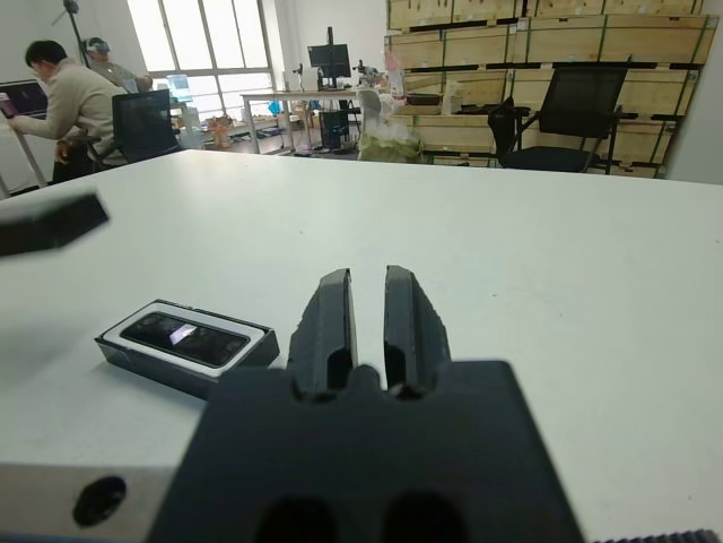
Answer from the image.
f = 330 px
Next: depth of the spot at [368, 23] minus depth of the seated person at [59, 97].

about 1.89 m

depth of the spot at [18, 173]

about 2.82 m

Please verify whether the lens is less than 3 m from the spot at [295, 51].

no

